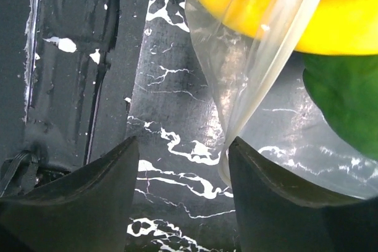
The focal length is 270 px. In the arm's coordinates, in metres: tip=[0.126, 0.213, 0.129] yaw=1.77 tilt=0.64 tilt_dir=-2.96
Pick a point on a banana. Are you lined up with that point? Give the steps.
Banana: pixel (356, 17)
Going straight down, the gripper lands at: (181, 98)
Offset right in the picture: about 0.077 m
Offset up in the picture: about 0.064 m
Picture right, in the arm's axes = (cos(yaw), sin(yaw)) = (cos(1.77), sin(1.77)) = (-0.198, 0.980)
Picture up, in the arm's axes = (-sin(yaw), cos(yaw)) = (-0.980, -0.198)
Move = offset right * picture right + offset up * picture up = 0.077 * (-0.198, 0.980) + 0.064 * (-0.980, -0.198) = (-0.078, 0.063) m
Goal = tip + move = (0.126, 0.213) + (-0.078, 0.063) = (0.048, 0.276) m
Distance to move = sqrt((-0.078)^2 + 0.063^2) = 0.100 m
Lined up (within 0.02 m)? 0.100 >= 0.02, so no
